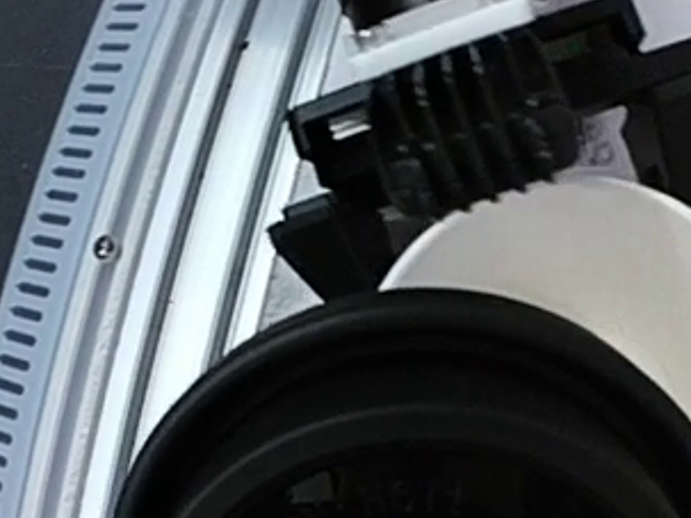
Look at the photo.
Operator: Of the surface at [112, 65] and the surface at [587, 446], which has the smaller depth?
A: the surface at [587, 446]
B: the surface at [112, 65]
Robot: A
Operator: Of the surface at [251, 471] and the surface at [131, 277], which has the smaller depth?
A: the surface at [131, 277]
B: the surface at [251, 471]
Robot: B
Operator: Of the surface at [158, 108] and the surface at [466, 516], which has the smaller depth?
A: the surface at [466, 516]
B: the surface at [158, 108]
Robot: A
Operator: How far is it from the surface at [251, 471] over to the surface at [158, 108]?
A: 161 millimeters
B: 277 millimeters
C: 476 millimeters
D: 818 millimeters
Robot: B
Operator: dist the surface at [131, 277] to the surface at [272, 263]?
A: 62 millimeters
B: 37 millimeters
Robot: A
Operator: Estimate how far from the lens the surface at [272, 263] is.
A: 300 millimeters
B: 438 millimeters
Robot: A
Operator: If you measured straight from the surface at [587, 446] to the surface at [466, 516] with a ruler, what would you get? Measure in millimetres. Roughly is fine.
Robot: 16 millimeters
